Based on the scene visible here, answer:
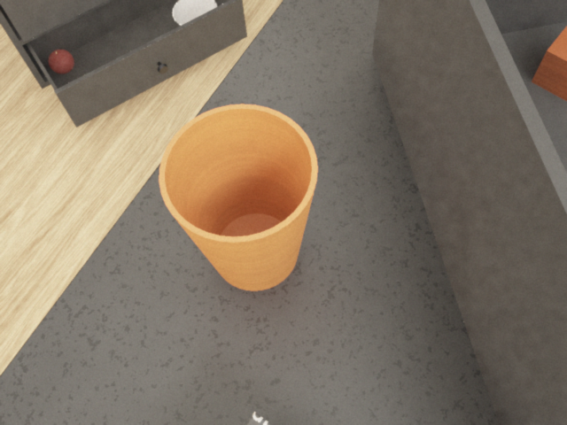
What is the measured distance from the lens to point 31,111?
163.0 cm

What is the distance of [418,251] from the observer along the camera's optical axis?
414mm

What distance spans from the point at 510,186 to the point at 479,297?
0.09m

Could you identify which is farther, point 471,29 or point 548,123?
point 548,123

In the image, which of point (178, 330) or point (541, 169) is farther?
point (178, 330)

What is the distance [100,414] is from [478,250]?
24.6cm

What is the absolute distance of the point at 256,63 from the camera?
0.49 meters

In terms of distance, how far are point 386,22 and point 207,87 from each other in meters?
1.26

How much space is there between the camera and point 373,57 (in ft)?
1.60

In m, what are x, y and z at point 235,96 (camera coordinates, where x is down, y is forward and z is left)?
(-0.091, 0.477, 0.038)

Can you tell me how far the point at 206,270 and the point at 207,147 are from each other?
9.7cm

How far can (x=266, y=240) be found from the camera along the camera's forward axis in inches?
12.17

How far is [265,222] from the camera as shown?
16.69 inches

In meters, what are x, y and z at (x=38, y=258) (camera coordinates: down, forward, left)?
(0.107, 1.441, 0.575)

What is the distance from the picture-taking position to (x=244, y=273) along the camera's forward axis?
0.36 metres

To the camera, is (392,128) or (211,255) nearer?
(211,255)

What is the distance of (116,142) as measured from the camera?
157.4 cm
